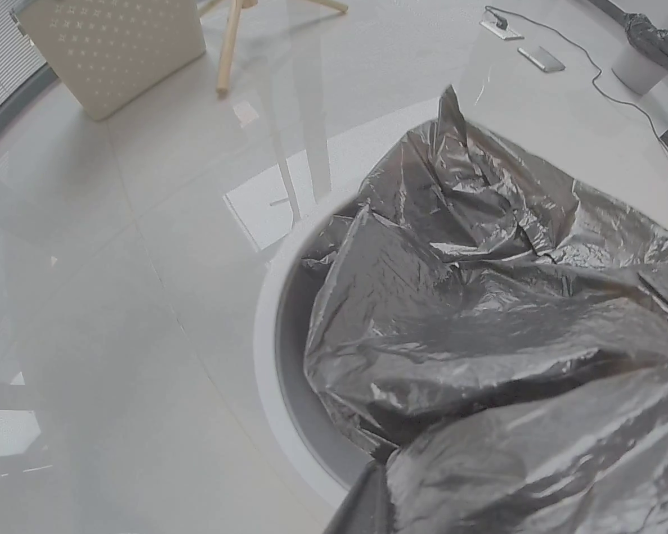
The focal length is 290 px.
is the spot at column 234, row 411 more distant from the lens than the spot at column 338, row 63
nope
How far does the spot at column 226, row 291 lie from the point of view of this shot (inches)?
16.5 inches
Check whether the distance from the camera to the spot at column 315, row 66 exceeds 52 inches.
nope
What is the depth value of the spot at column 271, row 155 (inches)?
19.9 inches
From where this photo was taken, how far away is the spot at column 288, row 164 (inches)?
19.5 inches
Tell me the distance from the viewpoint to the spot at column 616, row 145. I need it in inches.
20.8 inches
